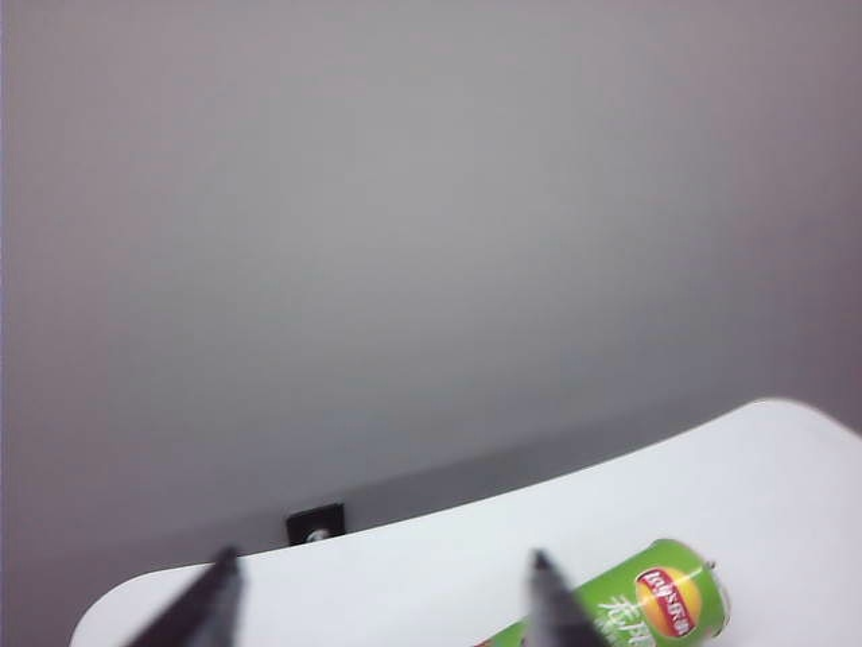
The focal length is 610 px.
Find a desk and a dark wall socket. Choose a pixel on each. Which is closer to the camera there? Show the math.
Desk: pixel (754, 472), depth: about 58.3 cm
Dark wall socket: pixel (317, 523), depth: about 94.1 cm
Comparison: 58.3 < 94.1
Answer: desk
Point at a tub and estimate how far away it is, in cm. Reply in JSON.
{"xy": [660, 608], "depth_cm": 37.4}
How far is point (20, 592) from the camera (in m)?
0.82
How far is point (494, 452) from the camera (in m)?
1.01
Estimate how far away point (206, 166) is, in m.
0.67
